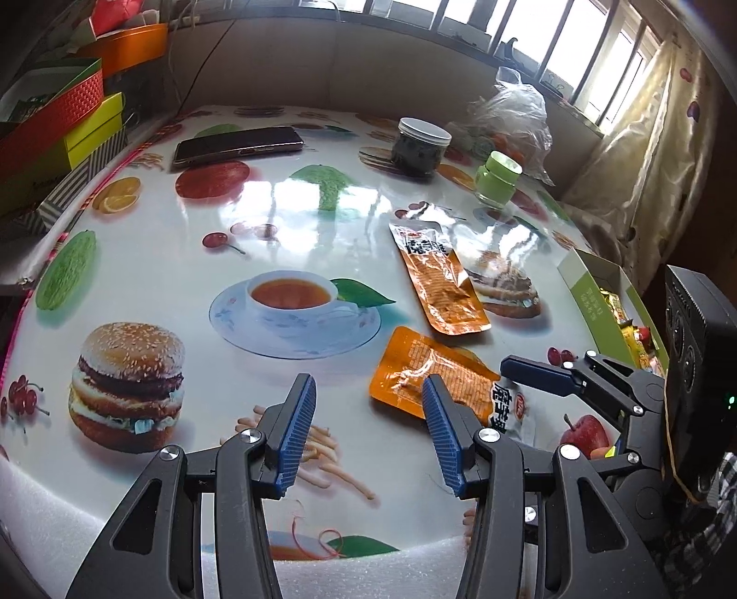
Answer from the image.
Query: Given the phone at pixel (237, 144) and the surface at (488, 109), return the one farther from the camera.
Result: the surface at (488, 109)
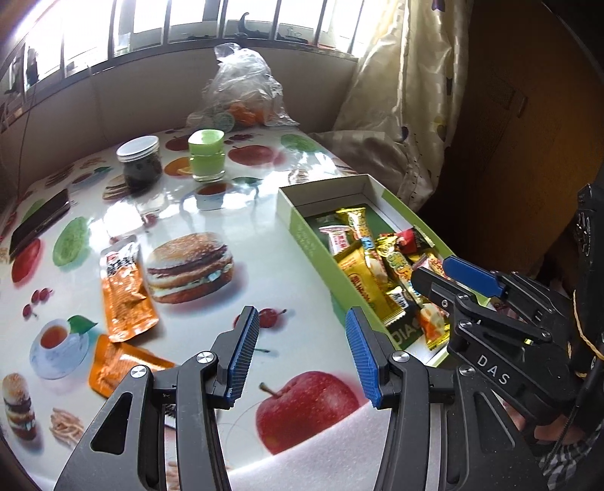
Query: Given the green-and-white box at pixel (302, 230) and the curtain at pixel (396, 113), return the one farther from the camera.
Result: the curtain
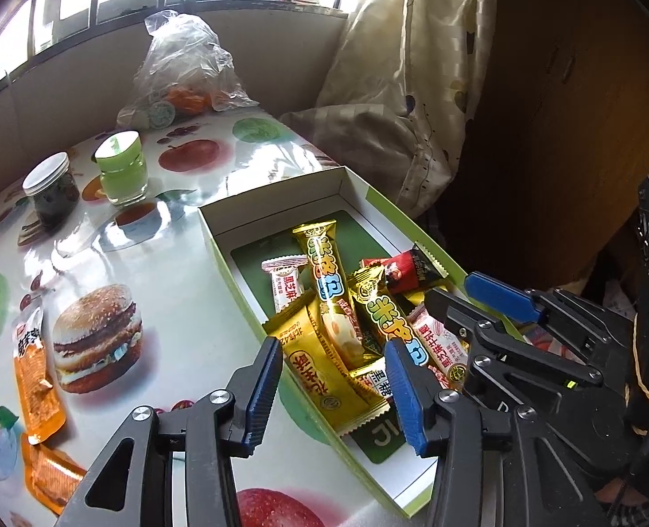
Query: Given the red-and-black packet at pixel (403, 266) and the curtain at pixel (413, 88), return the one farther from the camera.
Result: the curtain
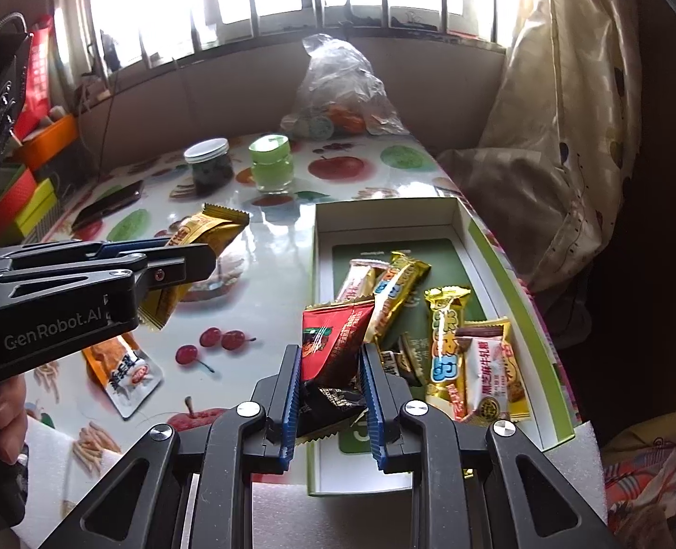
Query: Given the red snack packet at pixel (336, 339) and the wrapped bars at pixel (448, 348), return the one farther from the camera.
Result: the wrapped bars
